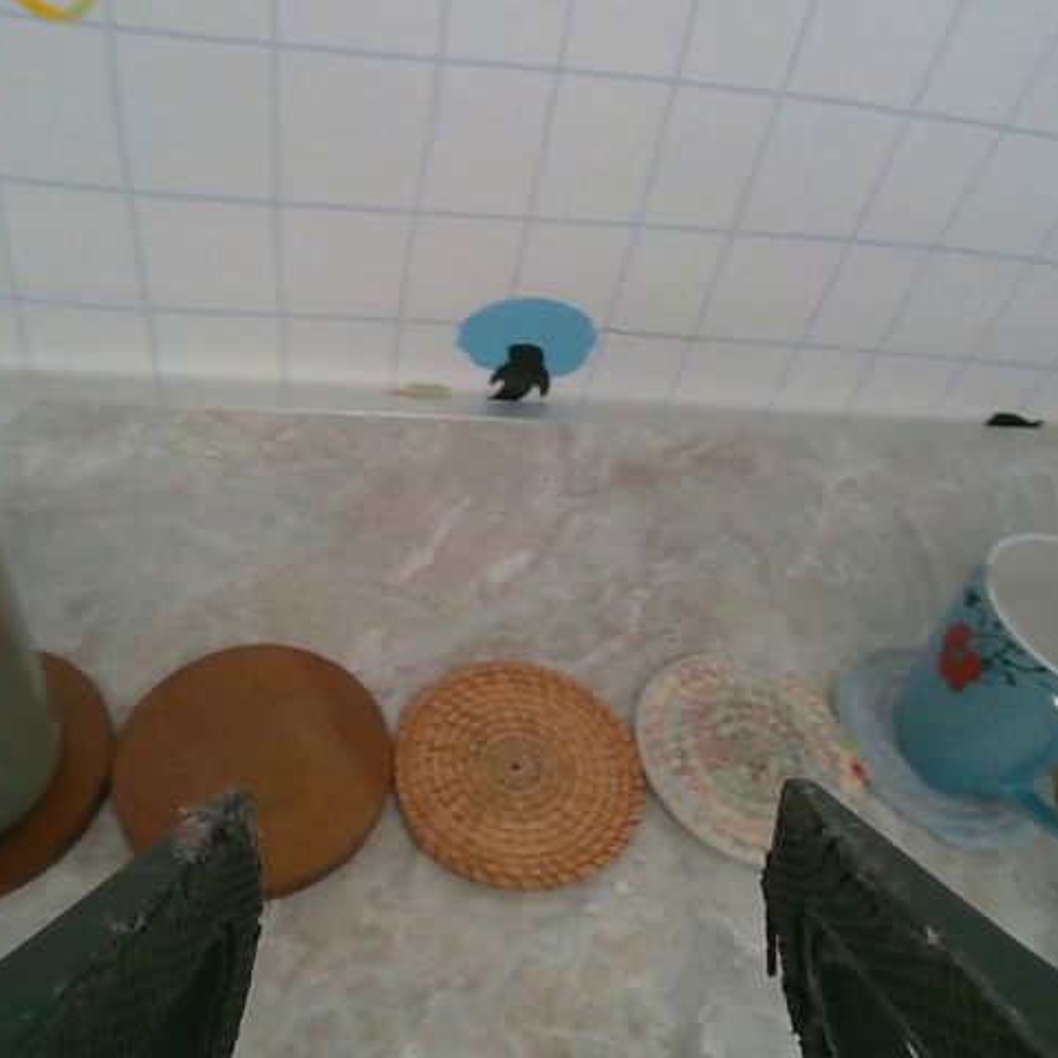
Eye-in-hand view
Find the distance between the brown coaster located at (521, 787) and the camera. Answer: 36.0 cm
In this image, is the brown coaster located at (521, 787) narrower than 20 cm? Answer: Yep
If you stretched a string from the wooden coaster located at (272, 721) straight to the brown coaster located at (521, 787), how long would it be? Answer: 10.7 cm
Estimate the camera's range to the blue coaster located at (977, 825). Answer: 37.9 cm
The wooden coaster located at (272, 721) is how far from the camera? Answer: 35.7 cm
